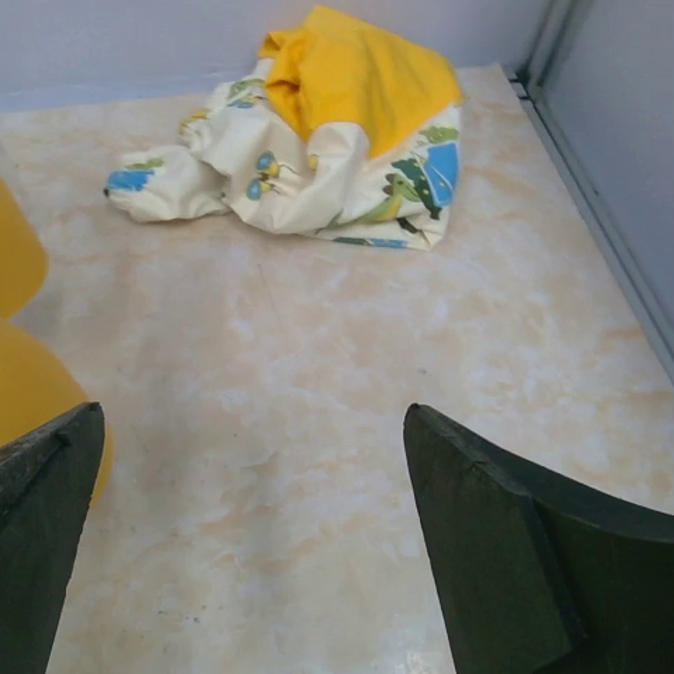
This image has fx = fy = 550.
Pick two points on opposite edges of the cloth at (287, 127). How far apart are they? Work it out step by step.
True size ~ 16.6 cm
Edges: (276, 233), (298, 28)
Apparent size = sqrt((298 - 276)**2 + (233 - 28)**2) = 206 px
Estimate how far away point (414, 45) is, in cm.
48.2
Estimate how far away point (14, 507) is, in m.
0.096
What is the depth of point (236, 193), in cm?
44.4
